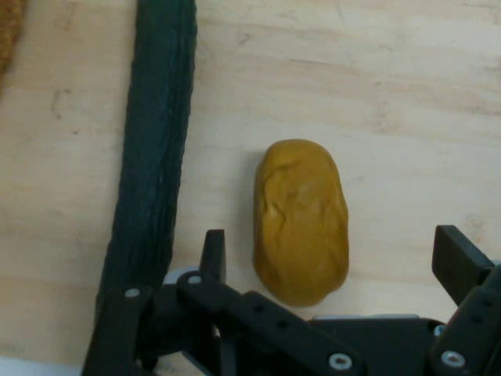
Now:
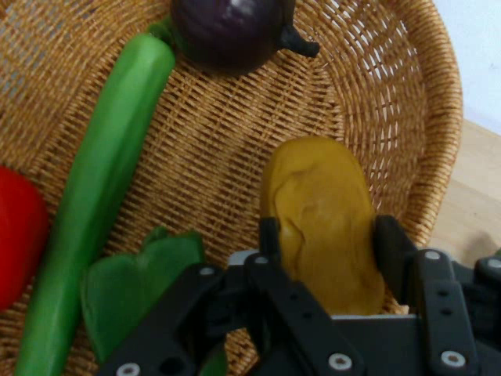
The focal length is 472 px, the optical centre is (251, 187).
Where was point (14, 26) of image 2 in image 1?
out of view
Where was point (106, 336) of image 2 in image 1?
out of view
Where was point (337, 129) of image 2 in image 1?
out of view
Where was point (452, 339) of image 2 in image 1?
on the gripper
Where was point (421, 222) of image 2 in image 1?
out of view
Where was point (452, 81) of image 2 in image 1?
out of view
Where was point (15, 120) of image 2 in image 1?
out of view
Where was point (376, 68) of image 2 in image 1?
out of view
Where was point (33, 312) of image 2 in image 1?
out of view
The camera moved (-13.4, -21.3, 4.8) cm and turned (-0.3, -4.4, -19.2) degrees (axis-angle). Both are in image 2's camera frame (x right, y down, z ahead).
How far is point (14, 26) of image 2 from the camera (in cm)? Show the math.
Match in image 1: out of view, so can't triangulate
Depth: about 27.8 cm
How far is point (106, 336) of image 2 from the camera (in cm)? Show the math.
Match in image 1: out of view, so can't triangulate
Depth: about 21.4 cm
